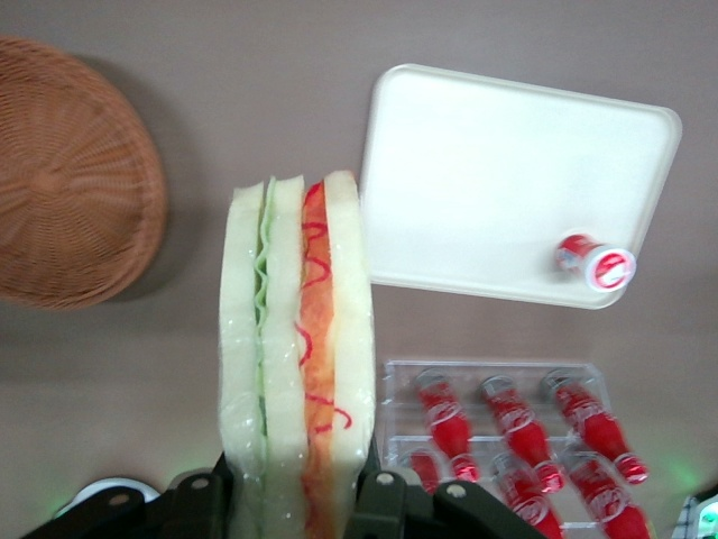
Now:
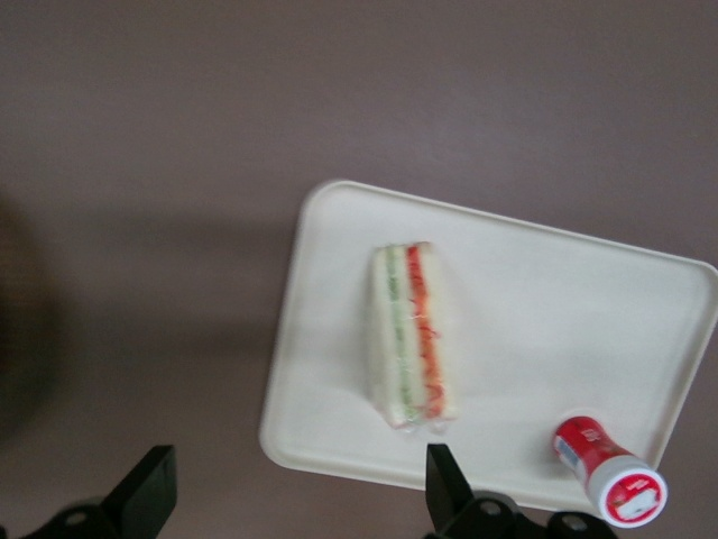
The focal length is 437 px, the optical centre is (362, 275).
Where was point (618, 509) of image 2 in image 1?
[601, 278]
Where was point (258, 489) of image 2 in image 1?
hidden
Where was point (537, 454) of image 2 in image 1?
[545, 264]
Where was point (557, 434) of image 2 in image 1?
[558, 248]
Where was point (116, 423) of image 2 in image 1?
hidden
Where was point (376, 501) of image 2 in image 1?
[432, 306]
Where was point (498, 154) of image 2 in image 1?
[514, 36]
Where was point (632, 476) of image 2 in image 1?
[608, 255]
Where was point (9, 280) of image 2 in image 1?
[171, 155]
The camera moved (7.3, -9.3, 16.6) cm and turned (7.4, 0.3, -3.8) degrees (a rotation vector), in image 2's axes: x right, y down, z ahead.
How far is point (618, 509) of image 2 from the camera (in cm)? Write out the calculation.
Same point in image 1: (601, 278)
Lens distortion: small
Corrected for the turn = (601, 278) rotated by (-7.4, -0.3, 3.8) degrees = (598, 351)
Disparity in y = 351 − 509 = -158 px
Pixels from centre = 351 − 275 = 76 px
Depth = (focal length × move down − pixels from centre × move ahead) / disparity = (437 × (-9.3) − 76 × 16.6) / (-158) = (-4064.1 − 1261.6) / (-158) = -5325.7 / (-158) = 33.7 cm
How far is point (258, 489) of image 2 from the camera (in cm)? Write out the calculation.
Same point in image 1: hidden, so can't triangulate
Estimated depth ≈ 41.2 cm
